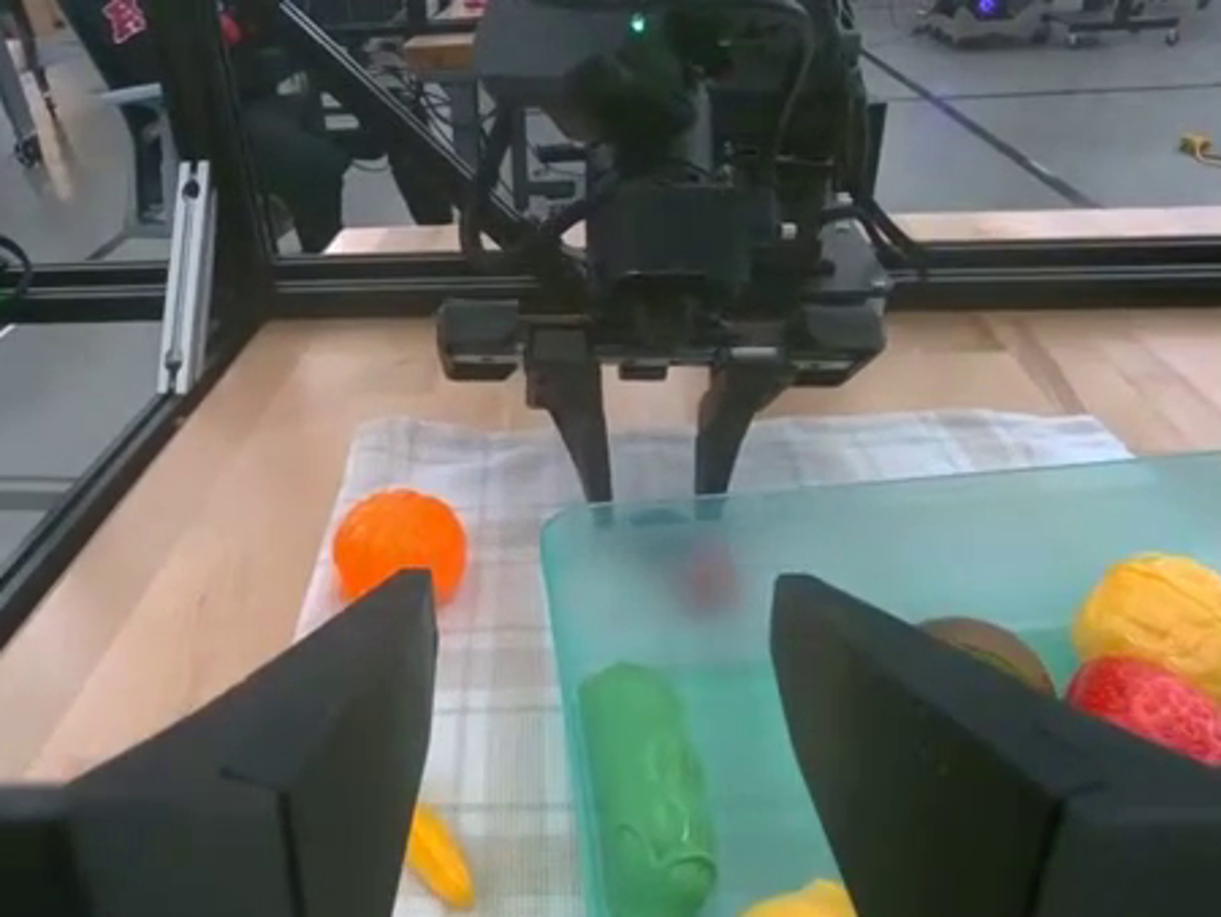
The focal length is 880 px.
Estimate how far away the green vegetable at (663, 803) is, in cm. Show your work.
Physical size ~ 3.2 cm
Endpoints: (594, 813), (707, 798)
Size in pixels = sqrt((707 - 594)**2 + (813 - 798)**2) = 114 px
Depth = focal length * physical size / size in pixels = 880 * 3.2 / 114 = 24.7 cm
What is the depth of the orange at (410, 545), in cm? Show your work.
Physical size ~ 5.0 cm
Endpoints: (334, 541), (464, 549)
Size in pixels = sqrt((464 - 334)**2 + (549 - 541)**2) = 130 px
Depth = focal length * physical size / size in pixels = 880 * 5.0 / 130 = 33.8 cm
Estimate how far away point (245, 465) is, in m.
0.459
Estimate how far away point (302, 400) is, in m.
0.515
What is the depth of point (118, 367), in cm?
256.4
